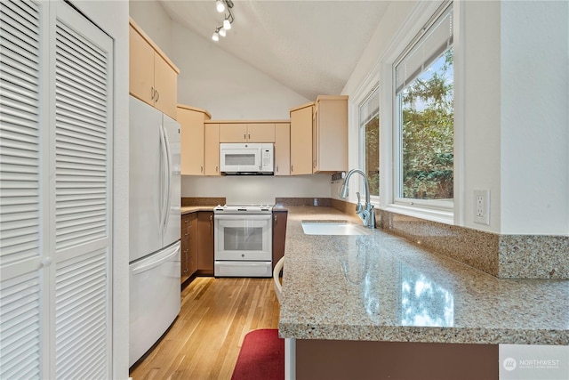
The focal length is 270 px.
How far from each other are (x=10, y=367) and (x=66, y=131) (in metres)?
0.81

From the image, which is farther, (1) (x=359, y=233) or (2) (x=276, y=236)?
(2) (x=276, y=236)

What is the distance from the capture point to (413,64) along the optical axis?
5.19 ft

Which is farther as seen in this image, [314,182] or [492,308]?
[314,182]

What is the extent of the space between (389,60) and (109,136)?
67.4 inches

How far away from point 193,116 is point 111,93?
240cm

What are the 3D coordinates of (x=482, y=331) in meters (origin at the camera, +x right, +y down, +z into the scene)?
(0.35, 0.25, 0.48)

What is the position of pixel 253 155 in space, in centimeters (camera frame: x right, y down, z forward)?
(-41, -47, 365)

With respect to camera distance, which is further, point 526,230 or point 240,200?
point 240,200

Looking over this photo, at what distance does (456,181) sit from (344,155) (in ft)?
6.41

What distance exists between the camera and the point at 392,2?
156 cm

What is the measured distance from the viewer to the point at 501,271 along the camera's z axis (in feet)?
2.47

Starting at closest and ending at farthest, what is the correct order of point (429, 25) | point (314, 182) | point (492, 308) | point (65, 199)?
point (492, 308)
point (65, 199)
point (429, 25)
point (314, 182)

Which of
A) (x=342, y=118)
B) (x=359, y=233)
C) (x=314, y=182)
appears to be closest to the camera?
(x=359, y=233)

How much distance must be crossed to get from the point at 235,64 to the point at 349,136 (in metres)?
2.31

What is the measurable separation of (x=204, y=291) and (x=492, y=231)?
9.19 feet

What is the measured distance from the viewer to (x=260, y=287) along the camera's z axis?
3068 mm

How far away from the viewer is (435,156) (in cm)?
135

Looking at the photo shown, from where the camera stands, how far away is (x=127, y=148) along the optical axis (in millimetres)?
1462

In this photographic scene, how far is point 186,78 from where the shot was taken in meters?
4.08

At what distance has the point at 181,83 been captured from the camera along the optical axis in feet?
13.4

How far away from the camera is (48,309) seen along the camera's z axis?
3.16 ft

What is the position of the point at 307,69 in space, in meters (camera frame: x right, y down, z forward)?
(0.25, -1.31, 2.97)
